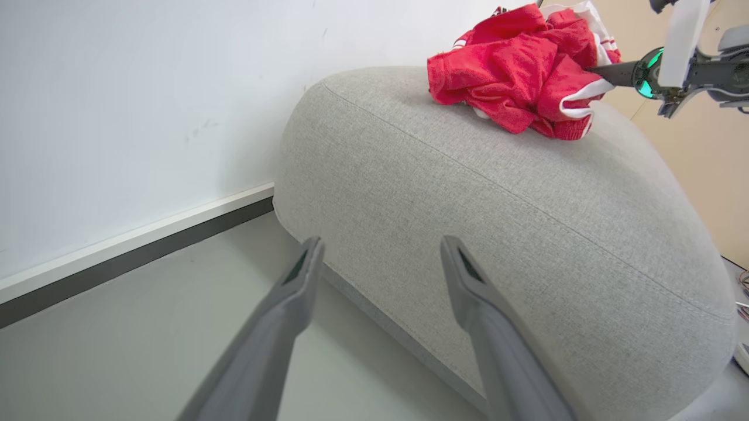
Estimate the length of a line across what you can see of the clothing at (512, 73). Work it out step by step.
Real size ≈ 16.3 cm
Edges: (428, 77), (584, 70)
Size in the image = √((584 − 428)² + (77 − 70)²) = 156 px
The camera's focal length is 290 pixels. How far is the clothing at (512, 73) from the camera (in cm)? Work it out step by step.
Distance from the camera = focal length × real size / size in the image = 290 × 16.3 / 156 = 30.3 cm
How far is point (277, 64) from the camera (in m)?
0.445
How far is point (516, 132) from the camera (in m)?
0.313
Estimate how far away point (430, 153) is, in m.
0.298
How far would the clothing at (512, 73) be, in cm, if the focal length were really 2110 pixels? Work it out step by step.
Distance from the camera = focal length × real size / size in the image = 2110 × 16.3 / 156 = 220.5 cm
